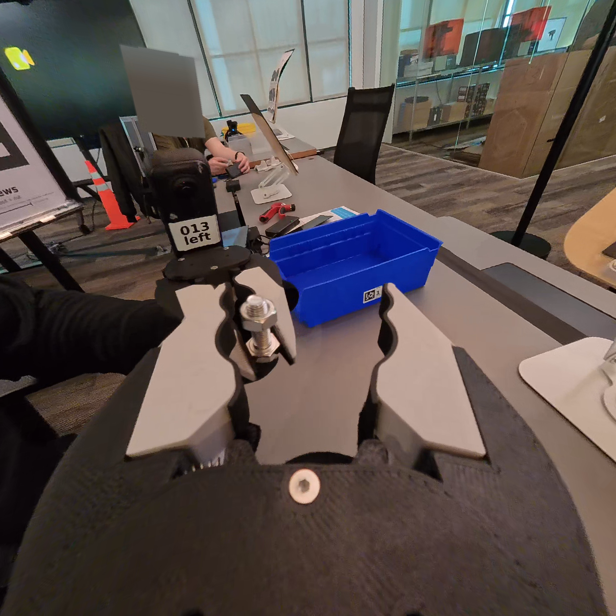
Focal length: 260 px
how far away is the surface at (5, 48) from the camera in this shot
(in feet) A rough figure will do.

approximately 7 feet

How far does the surface at (603, 134) lie from the point of view of this shot in feet? A rough figure will do.

approximately 9 feet

Which object, the tabletop at pixel (316, 393) or the surface at (566, 186), has more distance to the camera?

the surface at (566, 186)

Give the depth of the surface at (28, 105) relative to the camera. (in feet) A rough figure will do.

approximately 8 feet

What depth does the camera see the surface at (347, 453) at in feet? A rough figure will do.

approximately 1 foot

does the camera sit more than 0.87 feet from the surface at (168, 205)

no

